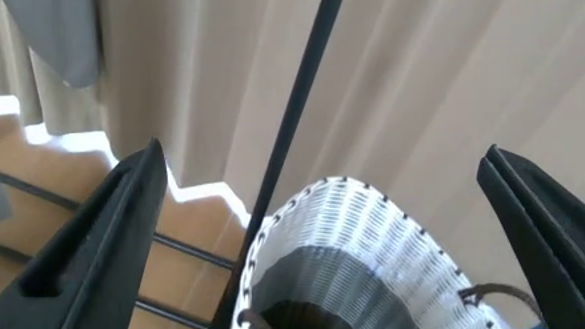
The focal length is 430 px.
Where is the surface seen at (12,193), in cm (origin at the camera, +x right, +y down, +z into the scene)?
(-59.5, 6.3, 91.9)

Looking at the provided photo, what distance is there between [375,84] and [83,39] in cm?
57.9

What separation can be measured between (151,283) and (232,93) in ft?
1.40

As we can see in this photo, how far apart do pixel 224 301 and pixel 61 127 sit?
0.59 m

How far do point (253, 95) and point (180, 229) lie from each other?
34.2 cm

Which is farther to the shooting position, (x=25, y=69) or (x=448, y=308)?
(x=25, y=69)

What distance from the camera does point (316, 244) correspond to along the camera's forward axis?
0.68m

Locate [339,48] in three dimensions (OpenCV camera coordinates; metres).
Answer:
(0.085, -0.210, 0.797)

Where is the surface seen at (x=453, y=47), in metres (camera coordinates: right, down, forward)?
(0.280, -0.202, 0.756)

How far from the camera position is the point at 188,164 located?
106.9cm

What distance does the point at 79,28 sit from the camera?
2.766 feet

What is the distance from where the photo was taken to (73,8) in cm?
80.8

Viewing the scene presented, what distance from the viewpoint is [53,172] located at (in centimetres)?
97.5

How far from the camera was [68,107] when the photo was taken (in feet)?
3.38

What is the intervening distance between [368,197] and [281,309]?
250 mm

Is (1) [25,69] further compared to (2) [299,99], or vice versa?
(1) [25,69]

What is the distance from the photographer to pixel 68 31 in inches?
32.63

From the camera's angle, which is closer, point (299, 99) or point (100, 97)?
point (299, 99)

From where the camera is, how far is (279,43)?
0.82 metres

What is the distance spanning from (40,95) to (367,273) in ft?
2.72

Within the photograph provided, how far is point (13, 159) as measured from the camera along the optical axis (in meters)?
0.97
